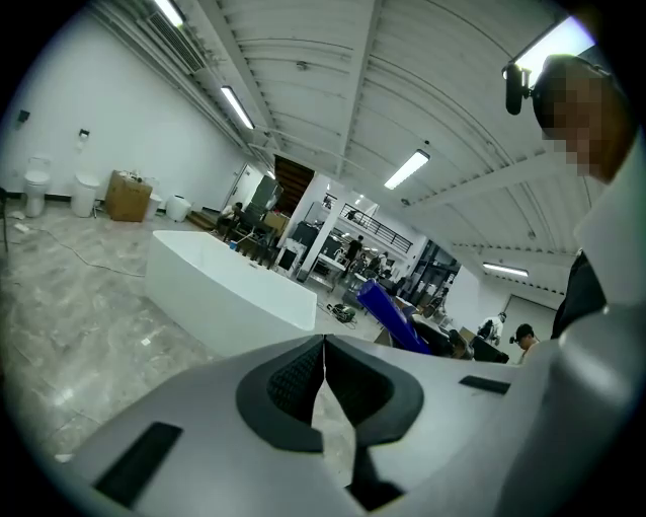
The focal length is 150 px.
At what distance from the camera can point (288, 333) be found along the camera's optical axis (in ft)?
2.894

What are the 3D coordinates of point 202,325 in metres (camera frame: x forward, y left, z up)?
(0.877, 0.870, -0.485)

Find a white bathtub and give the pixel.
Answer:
(227, 288)

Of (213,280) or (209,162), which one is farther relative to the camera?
(209,162)

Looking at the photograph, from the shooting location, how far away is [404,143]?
1.690 m

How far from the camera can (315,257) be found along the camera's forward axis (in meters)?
3.654

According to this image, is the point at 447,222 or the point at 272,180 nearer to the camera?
the point at 447,222

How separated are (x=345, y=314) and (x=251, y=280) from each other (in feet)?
6.364

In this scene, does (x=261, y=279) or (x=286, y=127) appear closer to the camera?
(x=261, y=279)

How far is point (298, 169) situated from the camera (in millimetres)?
4064

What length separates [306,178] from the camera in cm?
423.5

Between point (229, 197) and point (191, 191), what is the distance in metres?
1.566

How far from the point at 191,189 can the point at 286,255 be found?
122.59 inches

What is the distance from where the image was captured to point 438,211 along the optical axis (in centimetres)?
271.8

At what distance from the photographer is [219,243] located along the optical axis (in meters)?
1.454

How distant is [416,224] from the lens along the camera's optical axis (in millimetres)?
3634

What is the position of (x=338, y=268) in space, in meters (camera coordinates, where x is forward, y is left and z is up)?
(3.486, -0.359, -0.221)

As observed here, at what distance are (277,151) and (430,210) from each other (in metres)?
3.955
